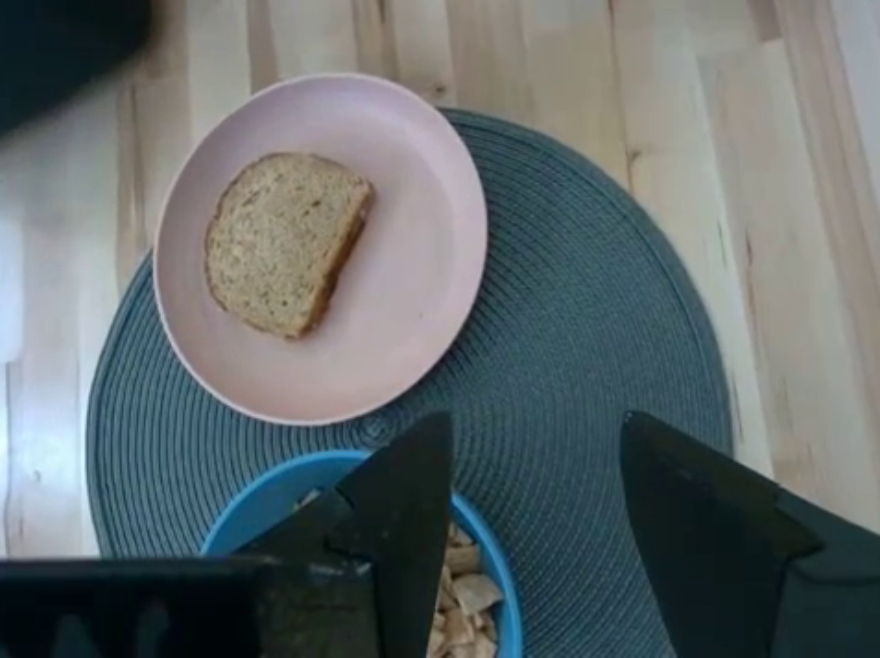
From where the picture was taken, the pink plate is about 32.7 cm away.
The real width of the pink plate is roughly 19.1 cm.
